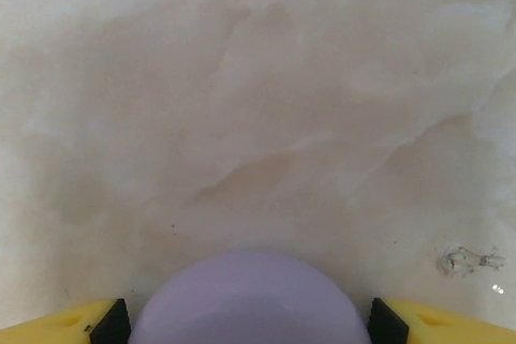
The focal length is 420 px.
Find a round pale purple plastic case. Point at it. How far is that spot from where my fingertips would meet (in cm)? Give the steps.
Where the fingertips would meet: at (251, 320), depth ≈ 9.3 cm
Round pale purple plastic case: at (250, 332), depth ≈ 7.4 cm
Forward = object depth - fingertip depth = 7.4 - 9.3 = -1.9 cm
Right of the fingertips ≈ 0.0 cm
Down from the fingertips ≈ -0.5 cm
Straight-line distance = sqrt(forward^2 + right^2 + down^2) = sqrt((-1.9)^2 + 0.0^2 + (-0.5)^2) = 2.0 cm
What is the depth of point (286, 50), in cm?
8.4
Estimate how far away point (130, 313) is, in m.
0.10
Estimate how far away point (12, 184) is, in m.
0.09
